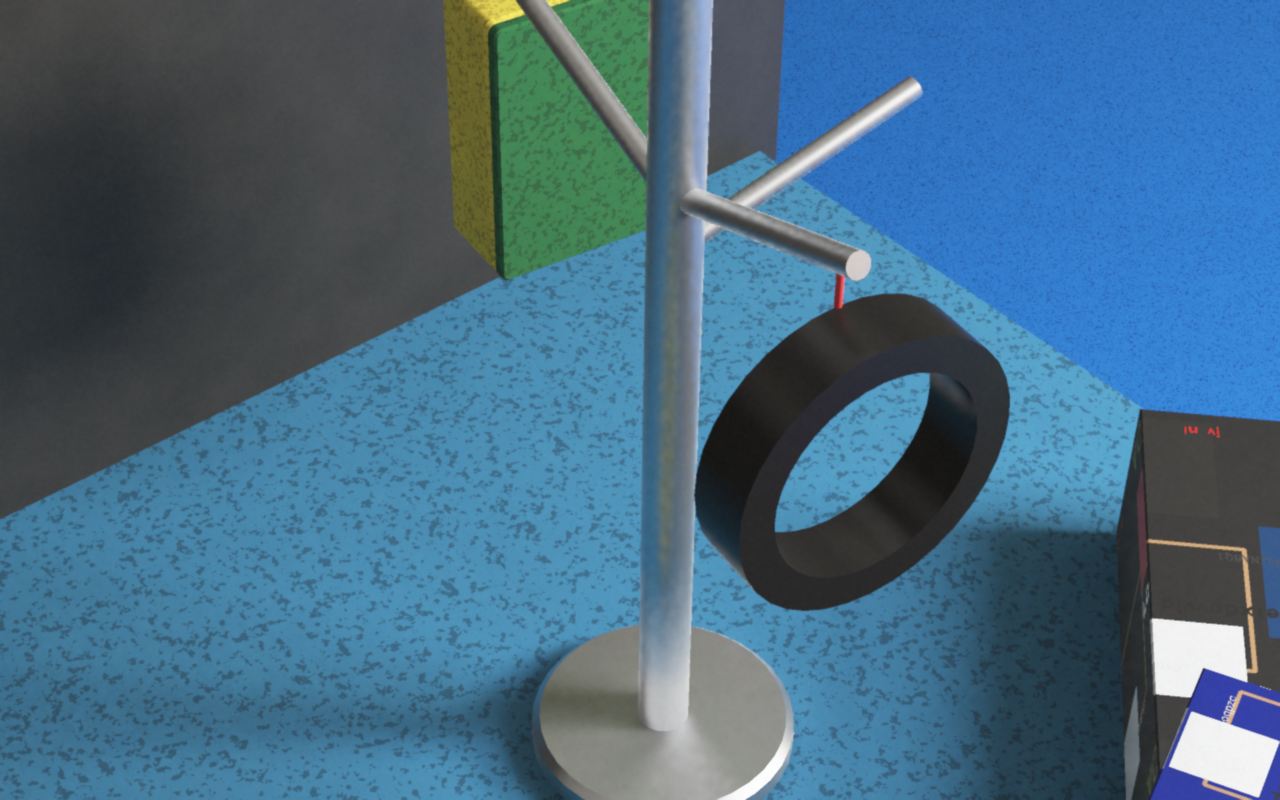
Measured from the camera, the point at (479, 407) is 111.0 centimeters away.
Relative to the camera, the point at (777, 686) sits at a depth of 96.4 centimeters.
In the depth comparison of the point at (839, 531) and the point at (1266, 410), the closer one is the point at (839, 531).
